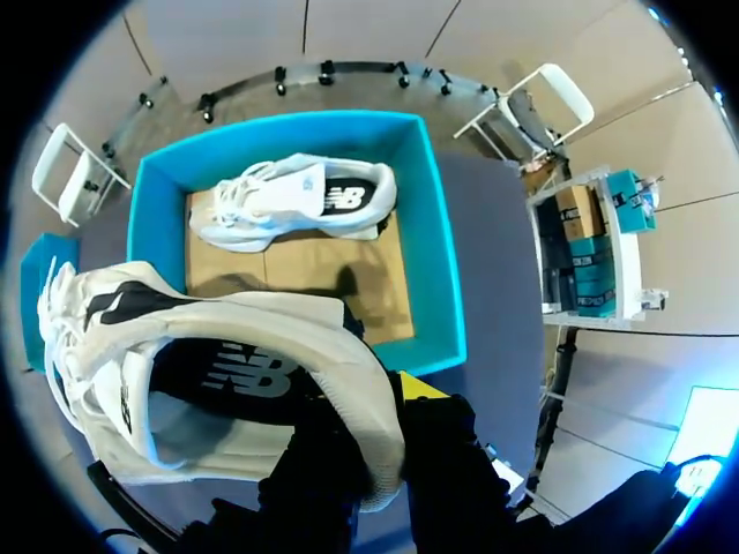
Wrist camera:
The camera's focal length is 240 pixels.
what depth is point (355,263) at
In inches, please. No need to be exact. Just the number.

14

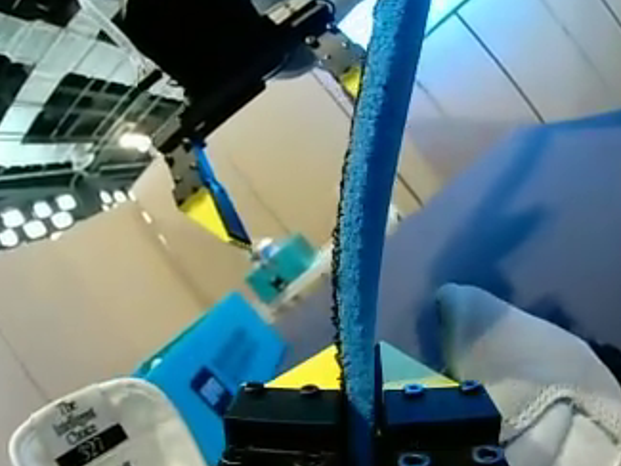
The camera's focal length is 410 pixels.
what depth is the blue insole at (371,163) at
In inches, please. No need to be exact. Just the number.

3

